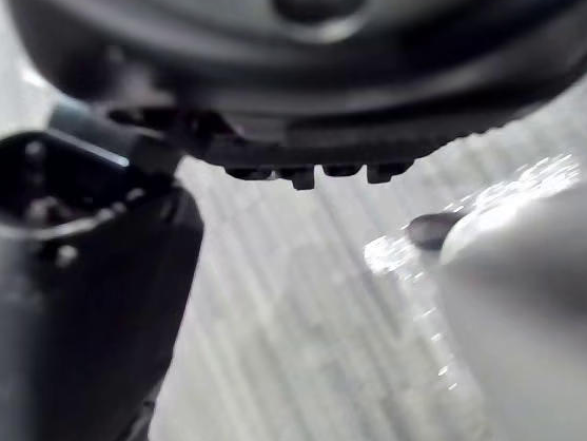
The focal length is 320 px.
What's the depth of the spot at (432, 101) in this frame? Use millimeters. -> 51 millimeters
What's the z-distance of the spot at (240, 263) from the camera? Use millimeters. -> 700 millimeters
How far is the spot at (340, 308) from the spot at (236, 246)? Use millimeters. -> 261 millimeters
